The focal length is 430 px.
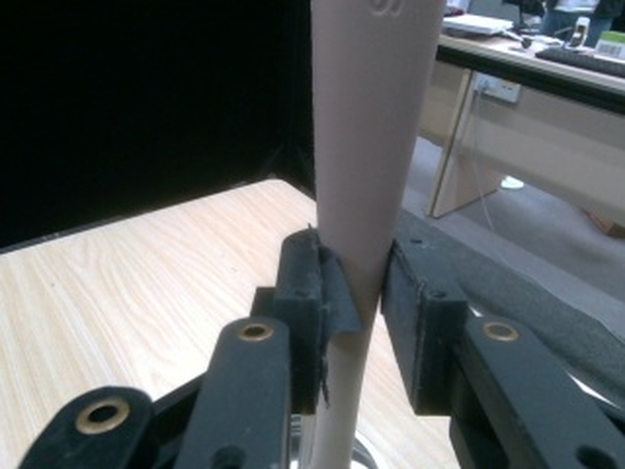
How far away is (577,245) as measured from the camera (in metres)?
2.09

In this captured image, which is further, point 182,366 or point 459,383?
point 182,366

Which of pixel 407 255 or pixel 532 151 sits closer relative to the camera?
pixel 407 255

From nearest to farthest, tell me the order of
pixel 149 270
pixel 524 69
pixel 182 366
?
pixel 182 366 → pixel 149 270 → pixel 524 69

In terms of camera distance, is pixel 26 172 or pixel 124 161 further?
pixel 124 161

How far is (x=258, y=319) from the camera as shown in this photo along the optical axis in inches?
2.86

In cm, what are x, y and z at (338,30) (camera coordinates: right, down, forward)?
(0.4, -3.1, 6.5)

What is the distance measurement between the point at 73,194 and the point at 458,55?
3.467ft

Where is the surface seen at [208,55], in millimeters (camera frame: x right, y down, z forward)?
(-174, -299, 707)

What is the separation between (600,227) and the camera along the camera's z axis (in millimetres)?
2246

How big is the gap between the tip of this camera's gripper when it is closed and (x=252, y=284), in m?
0.44

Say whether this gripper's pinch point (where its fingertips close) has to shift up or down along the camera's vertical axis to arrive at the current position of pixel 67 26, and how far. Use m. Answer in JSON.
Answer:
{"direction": "up", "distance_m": 0.290}

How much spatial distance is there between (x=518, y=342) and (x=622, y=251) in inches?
98.88

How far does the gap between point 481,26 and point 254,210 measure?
5.460ft

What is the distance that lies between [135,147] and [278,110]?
288 millimetres

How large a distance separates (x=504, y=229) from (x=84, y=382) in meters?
2.12

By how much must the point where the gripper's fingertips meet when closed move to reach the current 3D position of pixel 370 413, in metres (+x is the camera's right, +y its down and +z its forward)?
(0.047, 0.166, 0.296)

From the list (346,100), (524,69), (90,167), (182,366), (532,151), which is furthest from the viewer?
(532,151)

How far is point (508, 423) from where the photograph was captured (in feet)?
0.18

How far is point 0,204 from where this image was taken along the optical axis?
1.976 feet

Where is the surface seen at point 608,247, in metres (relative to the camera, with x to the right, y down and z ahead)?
(1.477, 0.063, 2.106)

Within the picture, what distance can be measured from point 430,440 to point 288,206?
425 millimetres

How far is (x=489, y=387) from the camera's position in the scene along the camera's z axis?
0.06 meters

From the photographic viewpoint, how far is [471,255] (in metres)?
1.88

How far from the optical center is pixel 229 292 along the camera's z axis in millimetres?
528

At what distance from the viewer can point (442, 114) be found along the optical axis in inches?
76.08

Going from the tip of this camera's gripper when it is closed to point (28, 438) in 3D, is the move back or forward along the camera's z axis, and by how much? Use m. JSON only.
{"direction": "forward", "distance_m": 0.243}
